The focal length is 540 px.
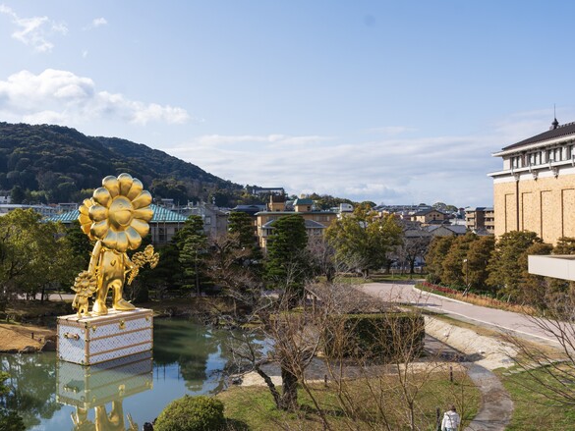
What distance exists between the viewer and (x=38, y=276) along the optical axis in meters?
25.2

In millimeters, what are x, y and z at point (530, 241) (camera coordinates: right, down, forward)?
(13274, 1400, 29677)

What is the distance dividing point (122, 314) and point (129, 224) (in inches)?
129

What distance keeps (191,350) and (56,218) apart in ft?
77.2

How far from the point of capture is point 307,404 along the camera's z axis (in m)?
13.3

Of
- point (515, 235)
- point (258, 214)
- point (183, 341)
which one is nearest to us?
point (183, 341)

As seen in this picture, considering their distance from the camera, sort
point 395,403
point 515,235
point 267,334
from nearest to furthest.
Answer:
1. point 395,403
2. point 267,334
3. point 515,235

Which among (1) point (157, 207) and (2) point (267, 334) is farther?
(1) point (157, 207)

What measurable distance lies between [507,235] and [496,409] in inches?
792

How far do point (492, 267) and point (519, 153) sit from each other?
1114 centimetres

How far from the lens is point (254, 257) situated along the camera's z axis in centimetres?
3306

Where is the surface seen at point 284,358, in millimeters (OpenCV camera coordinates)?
(-57, 2756, 10406)

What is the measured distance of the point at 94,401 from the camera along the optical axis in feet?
50.7

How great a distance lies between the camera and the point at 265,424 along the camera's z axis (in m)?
12.3

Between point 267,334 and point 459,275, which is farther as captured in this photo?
point 459,275

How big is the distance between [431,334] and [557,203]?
51.3 ft

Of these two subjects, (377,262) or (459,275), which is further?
(377,262)

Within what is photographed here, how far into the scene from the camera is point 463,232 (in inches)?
2643

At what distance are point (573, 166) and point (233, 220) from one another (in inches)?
809

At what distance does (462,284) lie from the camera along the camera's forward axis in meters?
35.3

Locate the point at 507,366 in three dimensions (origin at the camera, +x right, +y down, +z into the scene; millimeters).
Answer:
(6879, 4731, 16956)

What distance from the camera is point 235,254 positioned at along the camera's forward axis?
29.9m

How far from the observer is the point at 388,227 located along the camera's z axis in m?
42.9
